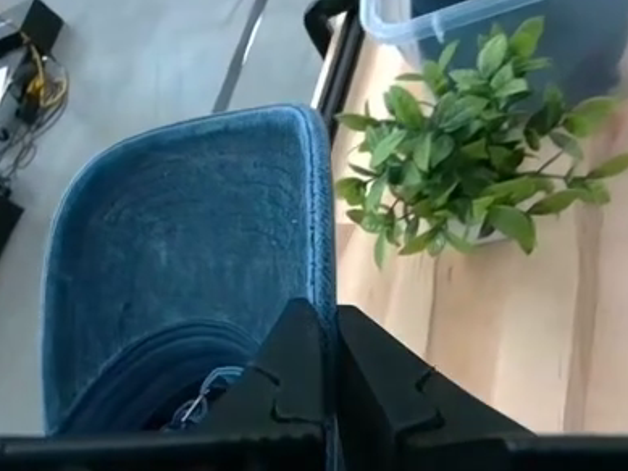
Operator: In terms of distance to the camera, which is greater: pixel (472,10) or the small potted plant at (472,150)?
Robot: pixel (472,10)
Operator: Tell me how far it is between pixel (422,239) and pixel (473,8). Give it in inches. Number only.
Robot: 7
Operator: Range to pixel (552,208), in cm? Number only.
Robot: 34
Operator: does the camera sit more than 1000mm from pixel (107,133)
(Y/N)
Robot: Y
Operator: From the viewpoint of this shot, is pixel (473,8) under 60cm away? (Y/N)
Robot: Y
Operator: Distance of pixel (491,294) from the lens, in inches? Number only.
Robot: 16
